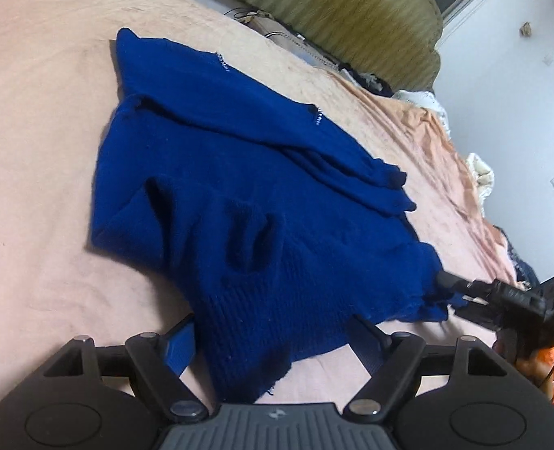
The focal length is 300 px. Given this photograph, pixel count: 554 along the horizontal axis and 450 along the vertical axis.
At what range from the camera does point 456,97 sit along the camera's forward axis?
2.167m

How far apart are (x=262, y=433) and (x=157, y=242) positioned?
0.431ft

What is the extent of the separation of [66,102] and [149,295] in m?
0.157

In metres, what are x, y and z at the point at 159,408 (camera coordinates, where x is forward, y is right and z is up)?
(0.058, -0.028, -0.042)

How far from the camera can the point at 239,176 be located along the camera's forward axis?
0.245 meters

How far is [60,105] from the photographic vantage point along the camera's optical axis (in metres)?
0.166

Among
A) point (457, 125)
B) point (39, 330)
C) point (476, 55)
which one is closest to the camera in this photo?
point (39, 330)

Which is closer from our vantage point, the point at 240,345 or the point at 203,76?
the point at 240,345

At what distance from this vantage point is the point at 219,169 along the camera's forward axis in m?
0.235

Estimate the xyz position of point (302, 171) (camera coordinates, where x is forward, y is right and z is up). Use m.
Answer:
(0.319, 0.027, 0.056)

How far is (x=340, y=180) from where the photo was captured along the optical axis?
35.6 centimetres

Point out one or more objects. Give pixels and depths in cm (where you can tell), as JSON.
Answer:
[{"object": "blue sweater", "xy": [264, 203]}, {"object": "bed", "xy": [28, 147], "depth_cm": 13.4}]

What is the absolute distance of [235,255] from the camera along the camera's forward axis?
6.88 inches

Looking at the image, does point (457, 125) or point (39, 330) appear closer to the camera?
point (39, 330)

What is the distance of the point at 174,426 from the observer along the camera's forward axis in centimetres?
5.1

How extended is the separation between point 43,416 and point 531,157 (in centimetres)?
261.9

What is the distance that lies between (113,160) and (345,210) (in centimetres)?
23.6

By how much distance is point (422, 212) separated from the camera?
544mm
